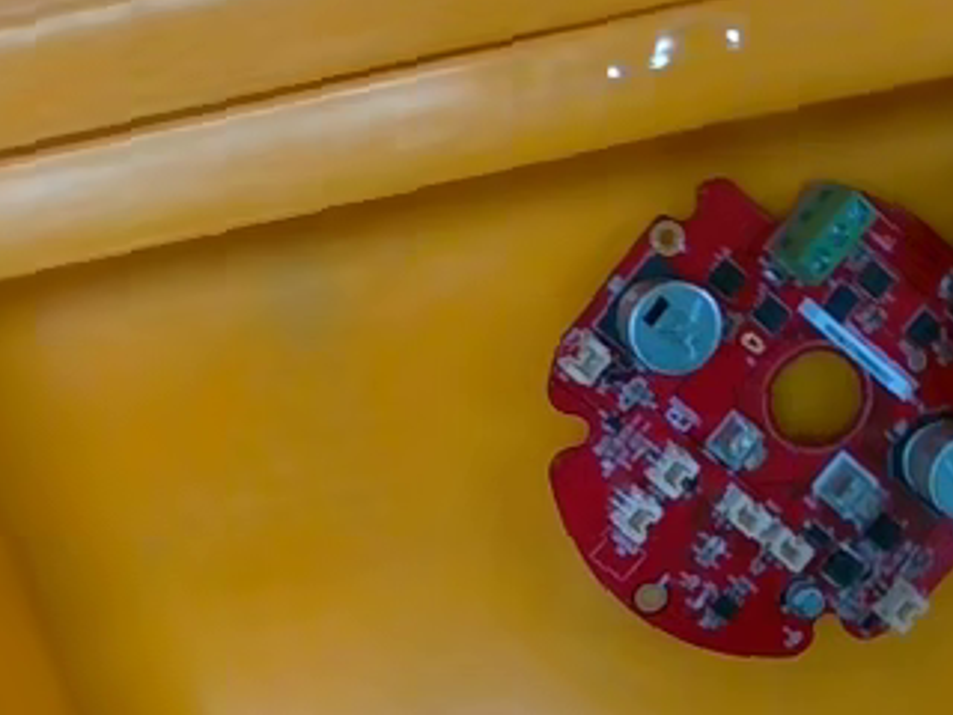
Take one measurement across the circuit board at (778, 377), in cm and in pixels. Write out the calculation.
Physical size ~ 8.4 cm
Edges: (778, 224), (778, 653)
Size in the image = 653 - 224 = 429 px
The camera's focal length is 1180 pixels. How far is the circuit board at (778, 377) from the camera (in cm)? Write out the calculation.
Depth = focal length * physical size / size in the image = 1180 * 8.4 / 429 = 23.1 cm
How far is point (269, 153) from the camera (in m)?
0.154
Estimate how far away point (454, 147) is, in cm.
15.4
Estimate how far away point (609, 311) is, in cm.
21.7
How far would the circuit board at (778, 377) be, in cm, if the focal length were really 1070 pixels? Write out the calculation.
Depth = focal length * physical size / size in the image = 1070 * 8.4 / 429 = 21.0 cm
